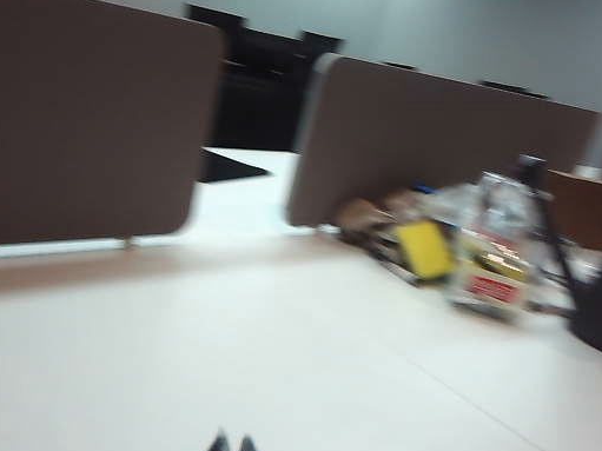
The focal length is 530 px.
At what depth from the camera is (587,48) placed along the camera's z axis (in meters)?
3.569

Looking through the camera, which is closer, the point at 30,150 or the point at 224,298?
the point at 30,150

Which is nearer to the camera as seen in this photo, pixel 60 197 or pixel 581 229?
pixel 60 197

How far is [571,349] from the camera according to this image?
81.0 centimetres

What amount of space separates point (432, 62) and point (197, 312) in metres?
4.220

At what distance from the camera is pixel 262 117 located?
312.1cm

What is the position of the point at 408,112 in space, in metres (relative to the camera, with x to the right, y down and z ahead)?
(0.207, -0.218, 1.051)

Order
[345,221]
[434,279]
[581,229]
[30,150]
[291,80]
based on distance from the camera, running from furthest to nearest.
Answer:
[291,80] > [581,229] > [345,221] > [434,279] > [30,150]

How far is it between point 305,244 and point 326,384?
0.449 meters

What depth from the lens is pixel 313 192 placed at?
1.014 meters

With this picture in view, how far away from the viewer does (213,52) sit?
759 mm

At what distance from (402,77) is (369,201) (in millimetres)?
246

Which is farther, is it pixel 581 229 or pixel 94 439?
pixel 581 229

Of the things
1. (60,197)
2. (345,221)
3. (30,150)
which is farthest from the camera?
(345,221)

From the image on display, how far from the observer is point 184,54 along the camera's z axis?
0.732m

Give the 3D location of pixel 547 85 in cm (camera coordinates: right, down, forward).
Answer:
(167.9, -95.5, 376.3)

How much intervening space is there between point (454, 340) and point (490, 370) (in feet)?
0.231

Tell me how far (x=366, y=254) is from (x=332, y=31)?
12.945 ft

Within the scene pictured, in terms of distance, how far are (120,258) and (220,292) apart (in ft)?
0.537

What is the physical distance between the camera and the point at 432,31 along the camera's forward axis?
4454mm

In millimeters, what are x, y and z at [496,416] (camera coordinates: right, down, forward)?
(216, 212, 595)

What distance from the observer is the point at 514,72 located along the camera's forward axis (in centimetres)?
393.6

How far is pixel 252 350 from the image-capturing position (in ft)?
2.016
